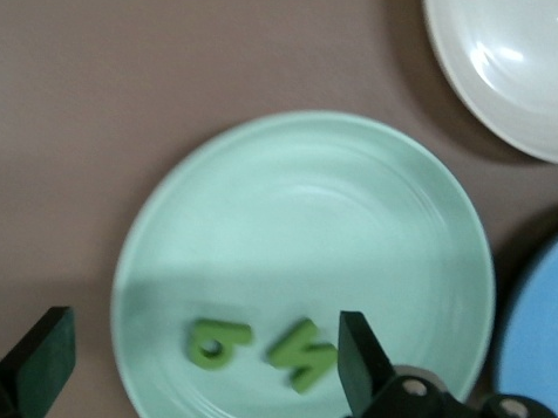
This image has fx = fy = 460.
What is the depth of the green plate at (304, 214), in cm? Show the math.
True span: about 19.5 cm
Edges: (115, 273), (492, 273)
Span in the image = 492 - 115 = 377 px
Distance = focal length * true span / span in the image = 460 * 19.5 / 377 = 23.8 cm
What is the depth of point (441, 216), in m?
0.244
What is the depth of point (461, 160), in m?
0.263
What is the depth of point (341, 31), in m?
0.247
